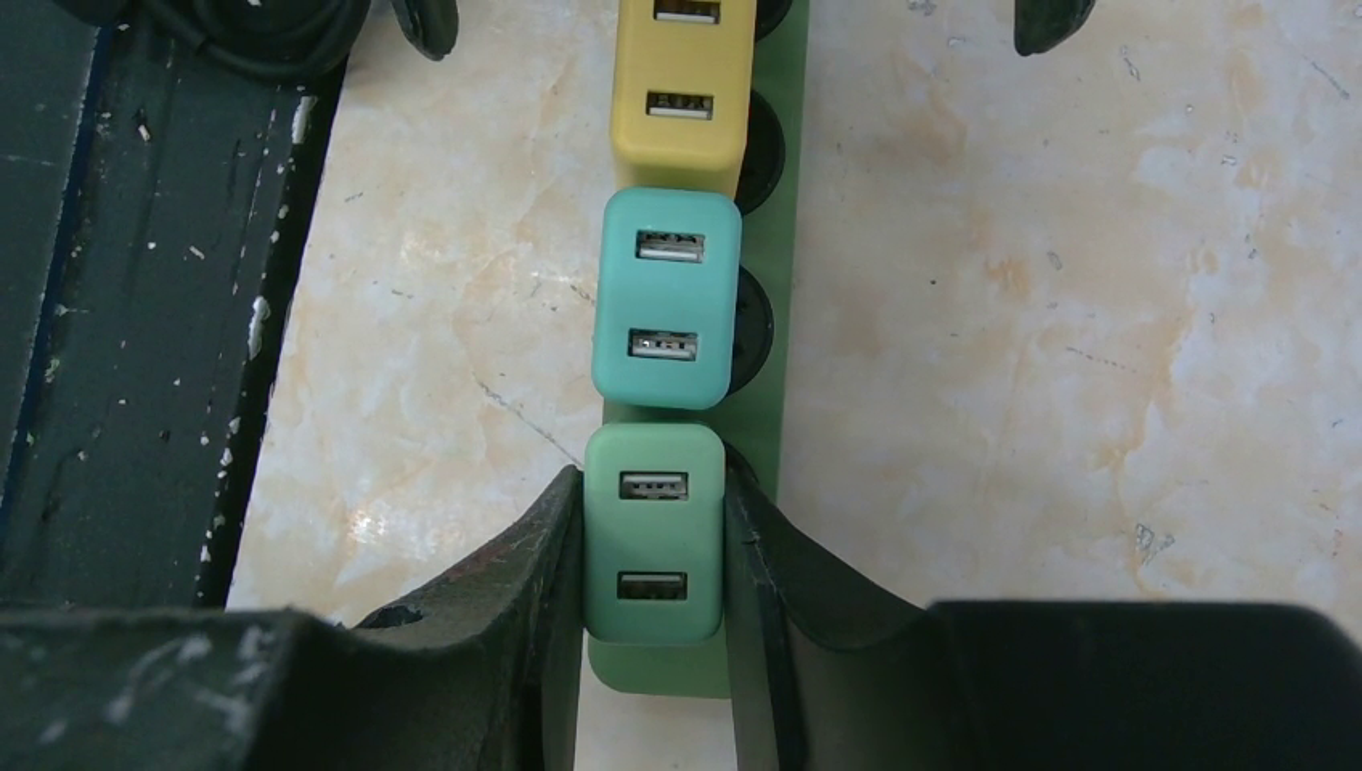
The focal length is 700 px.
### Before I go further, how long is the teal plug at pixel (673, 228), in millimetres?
It's about 40 millimetres long.

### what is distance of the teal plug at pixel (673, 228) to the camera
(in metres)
Maybe 0.126 metres.

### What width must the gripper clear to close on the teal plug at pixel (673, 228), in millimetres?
Just about 25 millimetres.

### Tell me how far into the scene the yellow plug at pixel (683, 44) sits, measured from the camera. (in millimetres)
Approximately 127 millimetres.

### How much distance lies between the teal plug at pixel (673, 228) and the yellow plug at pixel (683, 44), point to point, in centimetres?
About 3.5 centimetres.

